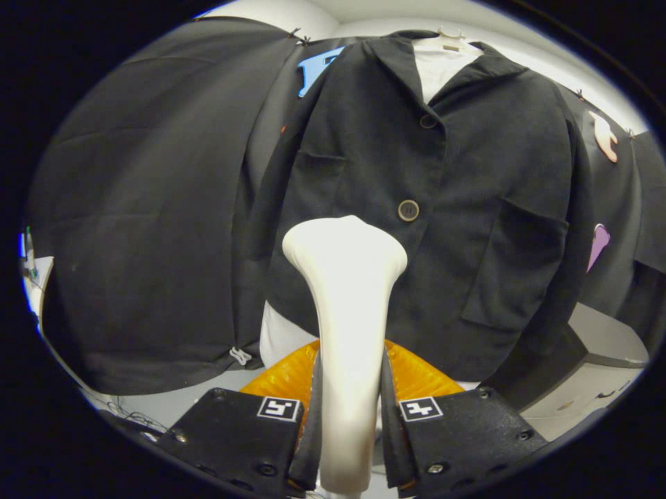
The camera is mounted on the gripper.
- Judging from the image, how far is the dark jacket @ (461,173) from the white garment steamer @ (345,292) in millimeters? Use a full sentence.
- As the crow flies, the dark jacket @ (461,173) to the white garment steamer @ (345,292) is 183mm.
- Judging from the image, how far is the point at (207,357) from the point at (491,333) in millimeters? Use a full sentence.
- As the crow flies, the point at (207,357) to the point at (491,333) is 1212mm.
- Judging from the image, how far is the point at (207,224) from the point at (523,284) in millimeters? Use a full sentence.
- As the crow flies, the point at (207,224) to the point at (523,284) is 904mm.
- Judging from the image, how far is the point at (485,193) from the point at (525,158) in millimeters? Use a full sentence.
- As the crow flies, the point at (485,193) to the point at (525,158) is 80mm.
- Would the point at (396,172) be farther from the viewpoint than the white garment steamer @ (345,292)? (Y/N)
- Y
